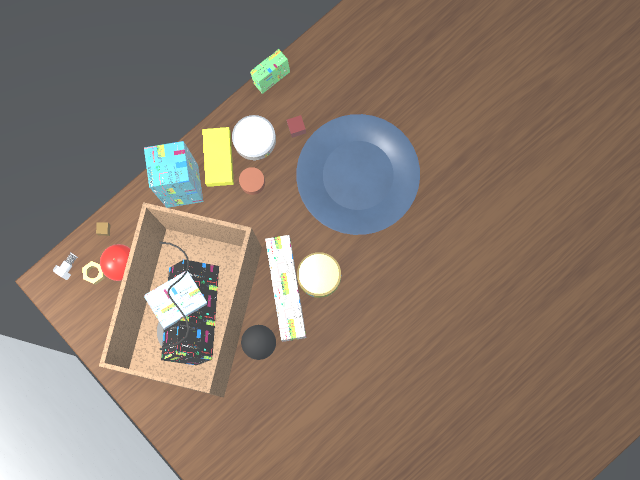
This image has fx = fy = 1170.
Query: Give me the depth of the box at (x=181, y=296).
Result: 2.14 m.
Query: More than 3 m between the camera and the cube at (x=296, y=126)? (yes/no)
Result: No.
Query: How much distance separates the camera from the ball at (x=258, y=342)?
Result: 2.20 m.
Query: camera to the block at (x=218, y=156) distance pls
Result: 2.30 m.
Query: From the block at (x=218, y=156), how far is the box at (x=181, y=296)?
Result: 0.32 m.
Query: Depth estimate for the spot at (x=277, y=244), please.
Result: 2.25 m.
